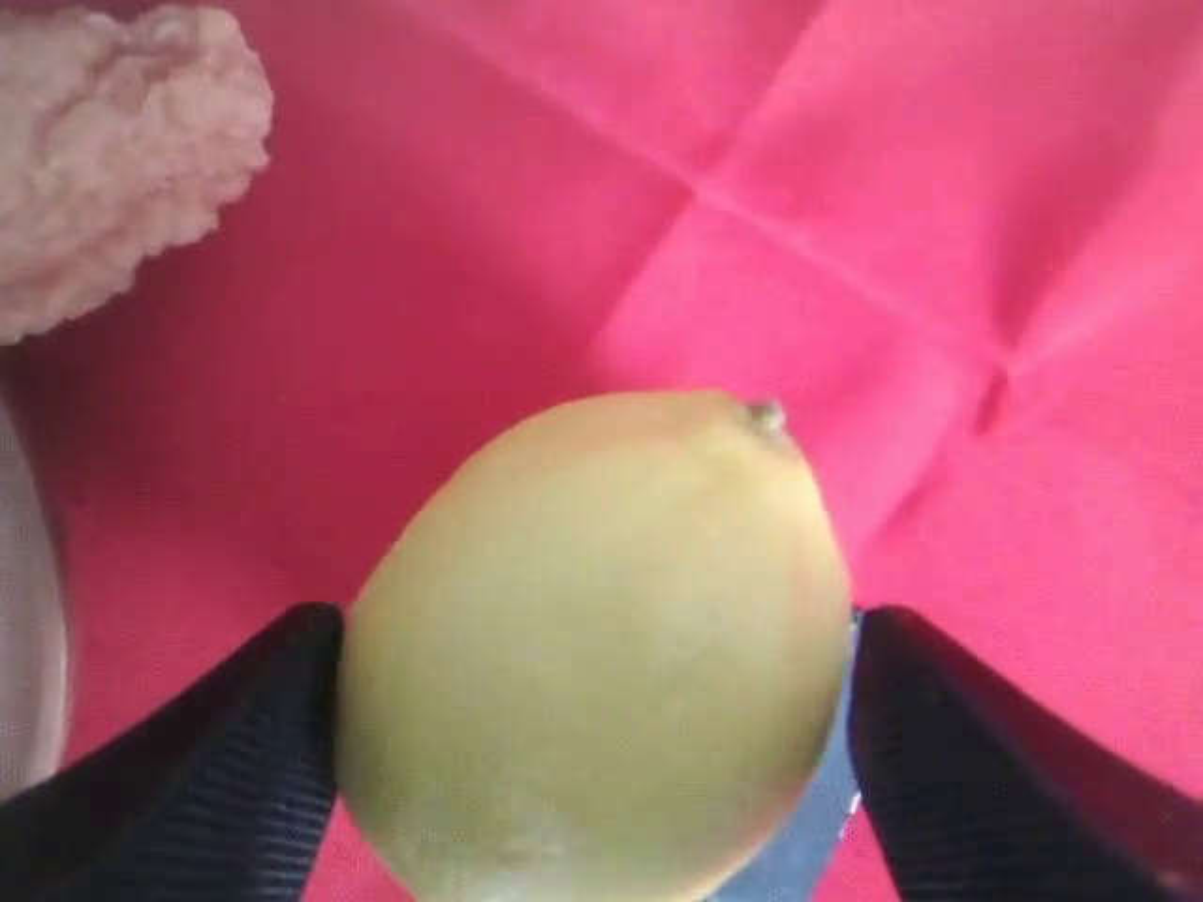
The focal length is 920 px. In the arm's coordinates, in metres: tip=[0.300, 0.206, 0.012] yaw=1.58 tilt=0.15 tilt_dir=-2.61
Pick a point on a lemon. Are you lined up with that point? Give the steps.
Lemon: pixel (602, 641)
Spot straight below the gripper: (610, 676)
Error right in the image ~ -0.001 m
Error up in the image ~ 0.016 m
Image right, in the arm's axes = (cos(yaw), sin(yaw)) = (cos(1.58), sin(1.58)) = (-0.009, 1.000)
Image up, in the arm's axes = (-sin(yaw), cos(yaw)) = (-1.000, -0.009)
Move = error right * image right + error up * image up = -0.001 * (-0.009, 1.000) + 0.016 * (-1.000, -0.009) = (-0.016, -0.001) m
Target = tip + move = (0.300, 0.206) + (-0.016, -0.001) = (0.284, 0.205) m
Distance to move = sqrt((-0.016)**2 + (-0.001)**2) = 0.016 m
Lined up (within 0.02 m)? 0.016 < 0.02, so yes
